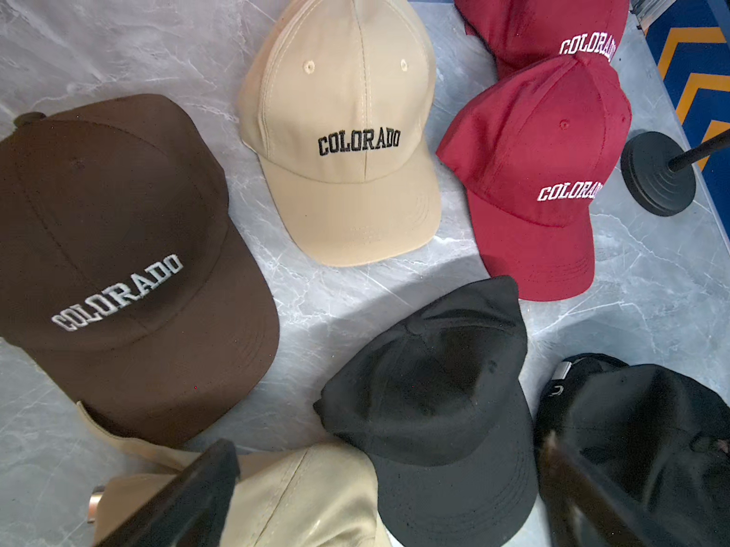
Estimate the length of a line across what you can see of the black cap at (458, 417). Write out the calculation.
Real size ≈ 21.4 cm
Edge pixels: (399, 322), (524, 522)
Size in the image = √((524 − 399)² + (522 − 322)²) = 236 px
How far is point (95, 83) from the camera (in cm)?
29.1
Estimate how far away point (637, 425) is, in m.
0.282
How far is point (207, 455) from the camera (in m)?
0.082
